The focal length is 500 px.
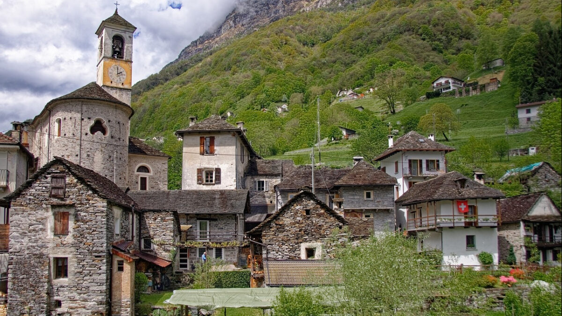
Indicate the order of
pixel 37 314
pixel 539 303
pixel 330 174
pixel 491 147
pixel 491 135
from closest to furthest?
pixel 539 303 < pixel 37 314 < pixel 330 174 < pixel 491 147 < pixel 491 135

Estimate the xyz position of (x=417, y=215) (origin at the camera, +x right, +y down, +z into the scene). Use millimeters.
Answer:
(10864, 4587, 40000)

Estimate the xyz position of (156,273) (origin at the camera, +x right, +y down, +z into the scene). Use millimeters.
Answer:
(-7777, 7221, 31547)

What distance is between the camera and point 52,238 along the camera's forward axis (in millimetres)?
26531

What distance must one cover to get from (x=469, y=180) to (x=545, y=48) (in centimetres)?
3290

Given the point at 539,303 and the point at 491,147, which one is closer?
the point at 539,303

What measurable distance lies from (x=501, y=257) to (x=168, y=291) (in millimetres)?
24326

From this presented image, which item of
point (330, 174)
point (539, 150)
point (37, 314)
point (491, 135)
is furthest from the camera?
point (491, 135)

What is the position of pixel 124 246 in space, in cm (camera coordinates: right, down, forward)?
(-874, 494, 2823)

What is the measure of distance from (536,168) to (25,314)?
24.7 meters

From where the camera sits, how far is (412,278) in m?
16.4

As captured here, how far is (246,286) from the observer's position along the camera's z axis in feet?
106

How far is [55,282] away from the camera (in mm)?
26188

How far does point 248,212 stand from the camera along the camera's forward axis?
4131 cm

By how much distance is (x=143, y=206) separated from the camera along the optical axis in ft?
122

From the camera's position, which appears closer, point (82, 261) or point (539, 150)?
point (539, 150)

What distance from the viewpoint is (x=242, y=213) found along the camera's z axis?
120 ft

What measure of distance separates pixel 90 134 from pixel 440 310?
3399 centimetres

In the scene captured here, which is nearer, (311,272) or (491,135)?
(311,272)

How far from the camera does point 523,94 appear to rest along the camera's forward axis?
29469 mm

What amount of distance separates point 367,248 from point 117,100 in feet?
106

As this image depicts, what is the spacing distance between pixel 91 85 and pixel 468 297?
1379 inches

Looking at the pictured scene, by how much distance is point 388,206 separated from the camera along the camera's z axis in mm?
41156
